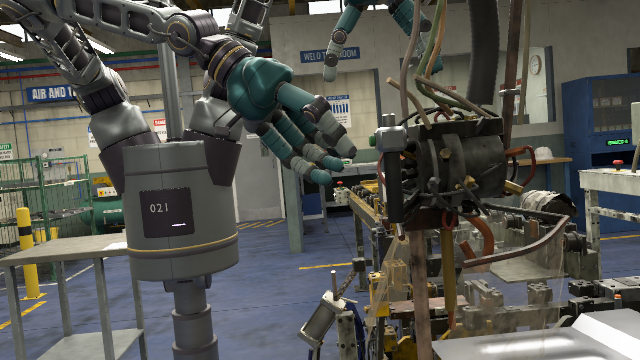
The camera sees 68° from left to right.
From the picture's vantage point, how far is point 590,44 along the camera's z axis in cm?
568.6

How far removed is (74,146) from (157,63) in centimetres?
211.8

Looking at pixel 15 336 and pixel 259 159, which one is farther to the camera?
pixel 259 159

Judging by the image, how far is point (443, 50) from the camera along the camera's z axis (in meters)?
5.612

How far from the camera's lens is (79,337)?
2.332 metres

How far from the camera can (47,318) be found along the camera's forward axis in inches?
158.25

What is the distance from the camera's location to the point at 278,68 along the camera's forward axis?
80.9cm

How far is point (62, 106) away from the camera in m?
8.512

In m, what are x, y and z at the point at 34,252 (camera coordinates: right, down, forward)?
(-1.216, 0.309, 2.026)

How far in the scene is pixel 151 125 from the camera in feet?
28.236

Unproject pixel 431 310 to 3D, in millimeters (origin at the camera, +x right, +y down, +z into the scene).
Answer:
(329, 385, 1404)

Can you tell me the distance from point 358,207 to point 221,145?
1764mm

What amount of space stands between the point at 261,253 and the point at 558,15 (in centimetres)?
456.3

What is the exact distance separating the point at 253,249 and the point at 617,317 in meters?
5.282

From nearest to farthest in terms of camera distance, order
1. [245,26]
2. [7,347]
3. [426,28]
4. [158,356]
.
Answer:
[426,28] < [245,26] < [158,356] < [7,347]

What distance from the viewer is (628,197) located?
17.396ft

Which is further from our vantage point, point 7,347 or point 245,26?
point 7,347

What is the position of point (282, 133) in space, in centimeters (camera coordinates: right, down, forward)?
(-7.2, -8.9, 91.3)

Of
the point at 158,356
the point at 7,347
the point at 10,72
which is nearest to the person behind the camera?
the point at 158,356

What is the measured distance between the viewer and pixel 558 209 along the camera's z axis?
1.749 m

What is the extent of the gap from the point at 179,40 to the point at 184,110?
805.0 cm

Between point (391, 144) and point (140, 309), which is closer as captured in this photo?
point (391, 144)

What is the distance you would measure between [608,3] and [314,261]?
4.625 meters
